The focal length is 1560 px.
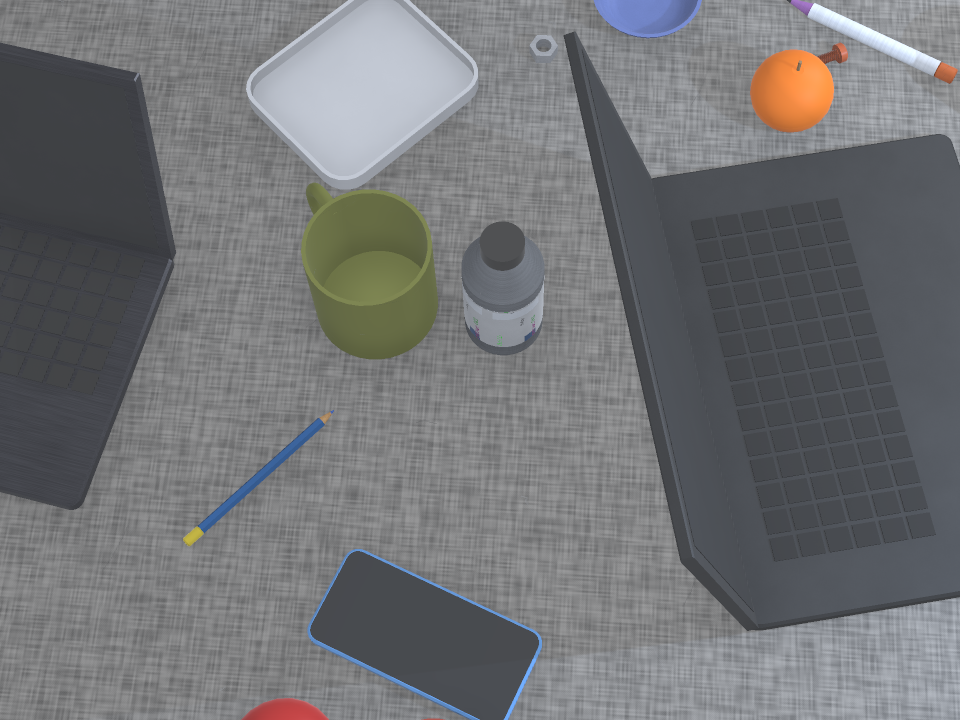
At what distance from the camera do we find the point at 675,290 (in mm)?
1112

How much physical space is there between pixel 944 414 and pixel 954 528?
0.272 feet

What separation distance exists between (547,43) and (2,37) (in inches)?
17.11

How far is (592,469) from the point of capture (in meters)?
1.093

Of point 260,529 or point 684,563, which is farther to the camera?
point 260,529

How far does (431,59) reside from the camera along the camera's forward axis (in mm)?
1227

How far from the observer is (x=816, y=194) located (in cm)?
116.2

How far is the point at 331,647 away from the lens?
103.9cm

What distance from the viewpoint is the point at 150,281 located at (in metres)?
1.145

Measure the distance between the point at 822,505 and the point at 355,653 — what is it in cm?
33.1

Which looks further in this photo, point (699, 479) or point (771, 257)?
point (771, 257)

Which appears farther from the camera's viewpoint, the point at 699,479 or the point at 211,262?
the point at 211,262

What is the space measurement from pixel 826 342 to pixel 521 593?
28.3 centimetres

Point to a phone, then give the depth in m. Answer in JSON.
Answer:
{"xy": [425, 637], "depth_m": 1.040}

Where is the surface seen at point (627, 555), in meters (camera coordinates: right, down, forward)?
(0.101, 0.133, 1.068)

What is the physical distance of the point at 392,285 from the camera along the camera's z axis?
3.767ft

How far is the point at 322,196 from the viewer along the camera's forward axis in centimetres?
109.3

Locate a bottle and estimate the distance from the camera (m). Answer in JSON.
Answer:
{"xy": [503, 289], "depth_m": 1.044}

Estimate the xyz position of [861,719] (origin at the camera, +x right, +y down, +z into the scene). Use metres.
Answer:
(0.249, 0.235, 1.020)
